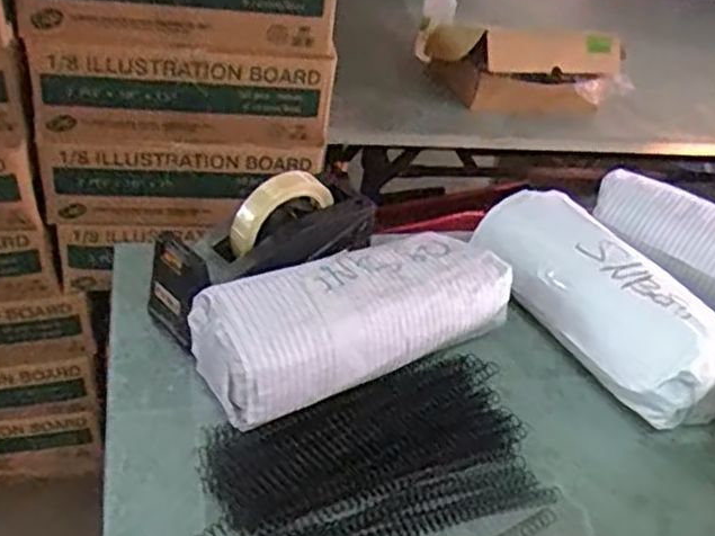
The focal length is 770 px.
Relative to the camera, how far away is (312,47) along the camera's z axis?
45.56 inches

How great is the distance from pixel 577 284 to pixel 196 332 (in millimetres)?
348

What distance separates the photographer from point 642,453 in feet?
2.141

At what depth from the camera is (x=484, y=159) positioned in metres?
1.640

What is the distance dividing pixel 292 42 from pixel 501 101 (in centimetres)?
49.6

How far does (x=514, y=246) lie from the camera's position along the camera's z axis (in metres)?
0.765

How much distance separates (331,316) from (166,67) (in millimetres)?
681

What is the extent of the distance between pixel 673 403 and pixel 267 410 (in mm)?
322

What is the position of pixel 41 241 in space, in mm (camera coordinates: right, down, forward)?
(-518, -43, 1257)

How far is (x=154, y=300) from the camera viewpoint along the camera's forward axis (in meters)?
0.698

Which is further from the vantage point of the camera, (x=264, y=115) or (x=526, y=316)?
(x=264, y=115)

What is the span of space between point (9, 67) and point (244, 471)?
97.3 cm

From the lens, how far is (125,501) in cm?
53.3

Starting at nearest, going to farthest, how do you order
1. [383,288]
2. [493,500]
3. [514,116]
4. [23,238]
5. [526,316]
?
[493,500], [383,288], [526,316], [23,238], [514,116]

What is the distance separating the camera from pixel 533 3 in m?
2.039

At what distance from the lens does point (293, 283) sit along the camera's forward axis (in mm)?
622

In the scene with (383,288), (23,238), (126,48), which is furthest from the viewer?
(23,238)

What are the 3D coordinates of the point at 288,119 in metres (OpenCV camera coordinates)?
(-0.106, -0.226, 1.200)

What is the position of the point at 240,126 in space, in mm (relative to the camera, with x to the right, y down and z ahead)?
(-179, -214, 1189)

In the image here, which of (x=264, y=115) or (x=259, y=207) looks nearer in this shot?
(x=259, y=207)

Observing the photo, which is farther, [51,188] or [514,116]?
[514,116]

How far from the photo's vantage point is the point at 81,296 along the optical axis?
1.311 metres

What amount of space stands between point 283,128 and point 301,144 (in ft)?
0.127
